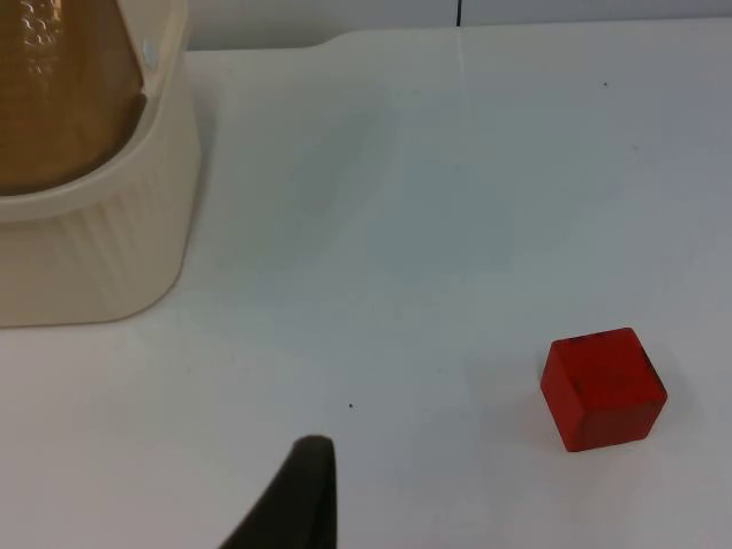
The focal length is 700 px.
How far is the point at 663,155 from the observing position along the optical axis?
0.58 meters

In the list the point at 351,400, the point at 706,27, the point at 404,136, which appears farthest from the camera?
the point at 706,27

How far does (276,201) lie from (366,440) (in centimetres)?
22.8

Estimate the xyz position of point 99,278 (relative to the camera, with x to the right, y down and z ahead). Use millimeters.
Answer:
(-167, 3, 444)

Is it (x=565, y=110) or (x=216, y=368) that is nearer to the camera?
(x=216, y=368)

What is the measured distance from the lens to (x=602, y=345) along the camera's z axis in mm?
388

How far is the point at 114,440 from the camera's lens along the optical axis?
16.48 inches

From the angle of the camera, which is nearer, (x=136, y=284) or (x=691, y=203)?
(x=136, y=284)

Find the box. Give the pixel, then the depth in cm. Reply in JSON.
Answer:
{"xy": [96, 245], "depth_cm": 42.1}

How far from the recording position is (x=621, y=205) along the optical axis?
1.783 feet

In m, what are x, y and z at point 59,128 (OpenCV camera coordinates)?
(-0.161, -0.077, 0.375)

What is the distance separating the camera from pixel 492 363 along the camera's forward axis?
44.6 centimetres

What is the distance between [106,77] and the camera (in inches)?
15.82

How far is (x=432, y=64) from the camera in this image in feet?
2.27

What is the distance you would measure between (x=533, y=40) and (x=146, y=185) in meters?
0.45

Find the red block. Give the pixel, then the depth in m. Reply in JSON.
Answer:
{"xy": [603, 389], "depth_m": 0.371}

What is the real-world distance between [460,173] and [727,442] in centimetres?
28.1

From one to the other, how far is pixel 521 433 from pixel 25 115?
1.052 feet

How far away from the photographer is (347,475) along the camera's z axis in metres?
0.40
